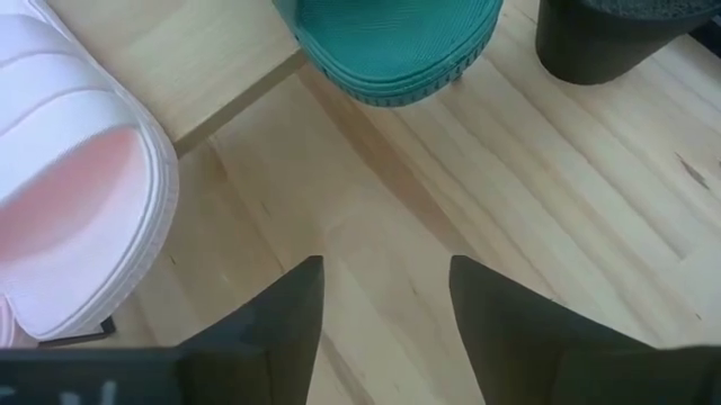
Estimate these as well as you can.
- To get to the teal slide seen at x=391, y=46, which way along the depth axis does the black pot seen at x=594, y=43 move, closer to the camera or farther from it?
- Closer
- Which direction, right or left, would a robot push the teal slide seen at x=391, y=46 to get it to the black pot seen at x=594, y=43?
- Right
